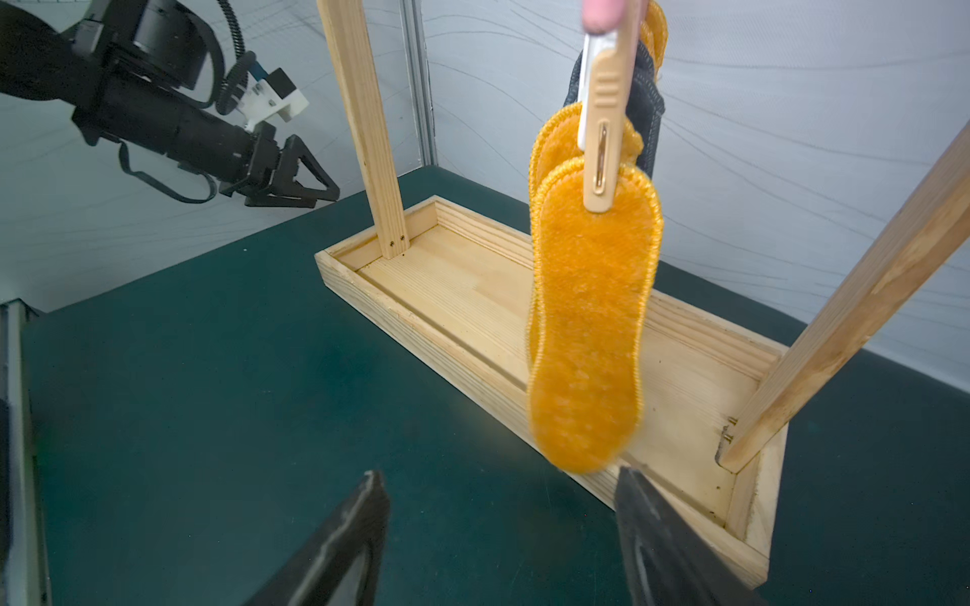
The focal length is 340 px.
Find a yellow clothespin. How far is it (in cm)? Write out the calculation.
Location: (594, 87)
Edges: (580, 100), (625, 107)
Size in the image = sqrt((625 - 580)^2 + (107 - 100)^2) = 46 px
True size: about 1.8 cm
Depth = focal length * true size / size in the image = 340 * 1.8 / 46 = 13.3 cm
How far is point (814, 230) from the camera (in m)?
0.438
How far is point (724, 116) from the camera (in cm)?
44.8
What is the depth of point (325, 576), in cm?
6.6
